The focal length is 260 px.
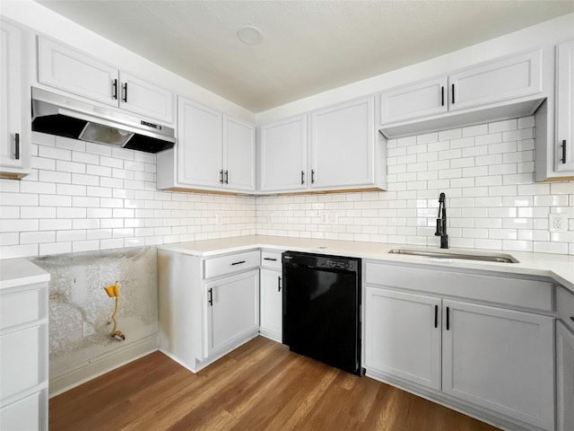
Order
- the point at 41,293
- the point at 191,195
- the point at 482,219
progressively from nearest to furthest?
the point at 41,293 → the point at 482,219 → the point at 191,195

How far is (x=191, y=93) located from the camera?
259 centimetres

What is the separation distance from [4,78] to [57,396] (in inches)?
77.5

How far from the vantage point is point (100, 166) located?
77.8 inches

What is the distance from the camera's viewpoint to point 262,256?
251cm

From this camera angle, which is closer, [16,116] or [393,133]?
[16,116]

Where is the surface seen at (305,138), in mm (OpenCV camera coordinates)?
(183, -762, 2566)

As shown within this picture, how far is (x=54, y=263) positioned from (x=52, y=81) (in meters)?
1.15

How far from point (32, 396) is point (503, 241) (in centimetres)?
297

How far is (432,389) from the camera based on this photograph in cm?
168

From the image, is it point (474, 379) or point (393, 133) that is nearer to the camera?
point (474, 379)

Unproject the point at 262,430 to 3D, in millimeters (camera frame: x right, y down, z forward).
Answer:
(-141, 1225, 1474)

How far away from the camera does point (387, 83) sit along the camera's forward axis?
241 centimetres

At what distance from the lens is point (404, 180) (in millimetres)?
2326

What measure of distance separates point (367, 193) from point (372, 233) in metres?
0.40

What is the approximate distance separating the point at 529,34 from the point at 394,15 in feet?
3.30

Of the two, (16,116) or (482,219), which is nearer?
(16,116)

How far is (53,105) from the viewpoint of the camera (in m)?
1.44

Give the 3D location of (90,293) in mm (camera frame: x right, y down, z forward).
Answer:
(-1473, 580, 1933)

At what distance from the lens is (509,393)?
1.45 m

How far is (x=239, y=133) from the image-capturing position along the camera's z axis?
275 centimetres

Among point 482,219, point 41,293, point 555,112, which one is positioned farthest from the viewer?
point 482,219

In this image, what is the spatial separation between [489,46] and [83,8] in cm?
286
